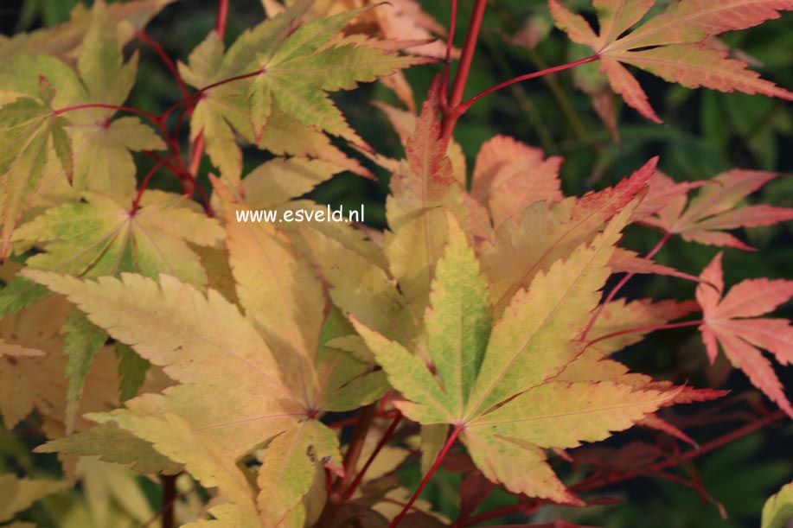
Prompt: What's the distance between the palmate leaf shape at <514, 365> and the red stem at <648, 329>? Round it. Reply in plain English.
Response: The straight-line distance between the palmate leaf shape at <514, 365> and the red stem at <648, 329> is 6 cm.

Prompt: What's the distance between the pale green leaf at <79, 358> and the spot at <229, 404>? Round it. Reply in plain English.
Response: The straight-line distance between the pale green leaf at <79, 358> and the spot at <229, 404> is 4 cm.

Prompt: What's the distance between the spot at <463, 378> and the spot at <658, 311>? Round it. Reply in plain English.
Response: The straight-line distance between the spot at <463, 378> and the spot at <658, 311> is 7 cm.

